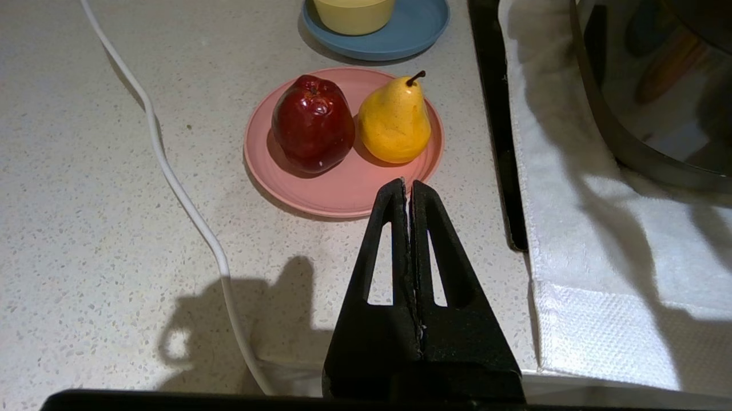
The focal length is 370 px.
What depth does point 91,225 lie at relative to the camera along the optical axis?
1.133 ft

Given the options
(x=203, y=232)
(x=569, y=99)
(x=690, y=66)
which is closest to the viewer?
(x=690, y=66)

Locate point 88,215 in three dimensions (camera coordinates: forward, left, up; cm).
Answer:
(35.1, 26.6, -0.4)

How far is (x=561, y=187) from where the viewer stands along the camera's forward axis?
0.361 m

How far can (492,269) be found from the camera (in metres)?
0.324

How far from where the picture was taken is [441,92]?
43.9cm

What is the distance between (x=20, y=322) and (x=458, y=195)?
1.280 ft

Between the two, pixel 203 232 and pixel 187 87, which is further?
pixel 187 87

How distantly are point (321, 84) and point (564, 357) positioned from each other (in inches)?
11.90

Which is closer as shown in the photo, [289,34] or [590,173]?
[590,173]

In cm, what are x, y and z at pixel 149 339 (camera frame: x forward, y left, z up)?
(29.3, 17.3, -10.2)

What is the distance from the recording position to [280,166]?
372 millimetres

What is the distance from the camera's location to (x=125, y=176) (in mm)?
374

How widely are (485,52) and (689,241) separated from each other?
30.7 cm

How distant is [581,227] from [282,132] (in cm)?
28.3

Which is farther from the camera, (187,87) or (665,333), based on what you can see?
(187,87)

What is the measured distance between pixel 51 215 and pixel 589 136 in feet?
1.798

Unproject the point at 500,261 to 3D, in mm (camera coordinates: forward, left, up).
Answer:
(327, -117, -45)

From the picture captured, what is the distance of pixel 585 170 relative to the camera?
0.372 m

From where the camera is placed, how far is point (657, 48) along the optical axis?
0.283 m

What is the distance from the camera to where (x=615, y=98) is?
1.107ft

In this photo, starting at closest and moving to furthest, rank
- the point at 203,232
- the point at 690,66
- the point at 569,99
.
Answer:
the point at 690,66 → the point at 203,232 → the point at 569,99

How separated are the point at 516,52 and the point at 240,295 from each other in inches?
16.57
